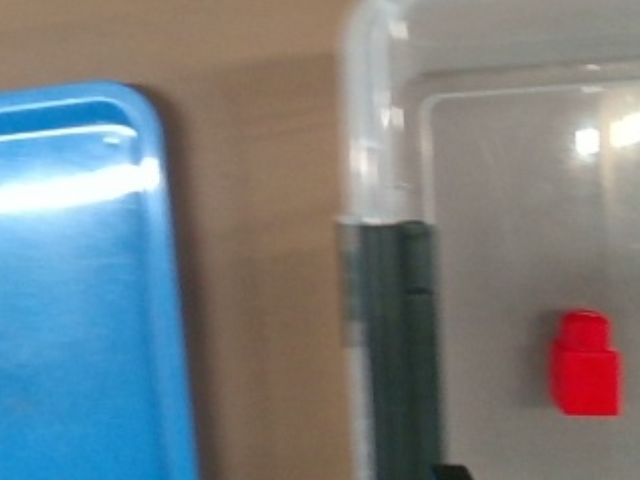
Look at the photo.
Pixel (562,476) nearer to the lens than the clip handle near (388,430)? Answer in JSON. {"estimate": false}
